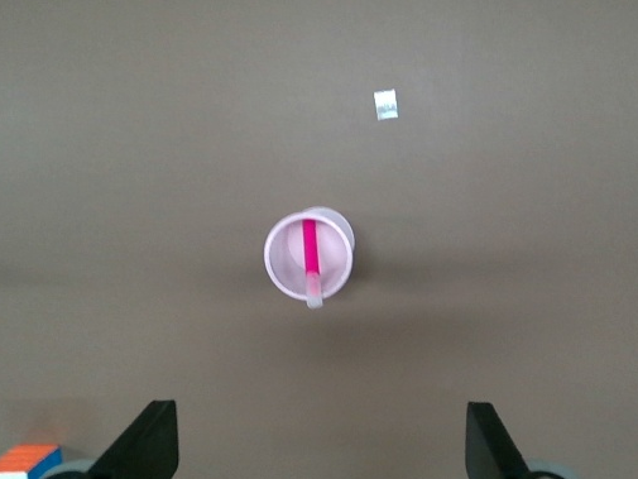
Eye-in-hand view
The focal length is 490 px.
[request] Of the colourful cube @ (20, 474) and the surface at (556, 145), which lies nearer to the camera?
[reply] the surface at (556, 145)
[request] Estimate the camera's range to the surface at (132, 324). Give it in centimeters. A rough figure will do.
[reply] roughly 65 centimeters
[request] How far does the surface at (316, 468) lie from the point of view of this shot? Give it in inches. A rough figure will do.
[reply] roughly 26 inches
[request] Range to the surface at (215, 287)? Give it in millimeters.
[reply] roughly 622 millimeters
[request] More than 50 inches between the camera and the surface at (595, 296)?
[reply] no
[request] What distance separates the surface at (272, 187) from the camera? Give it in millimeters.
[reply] roughly 588 millimeters
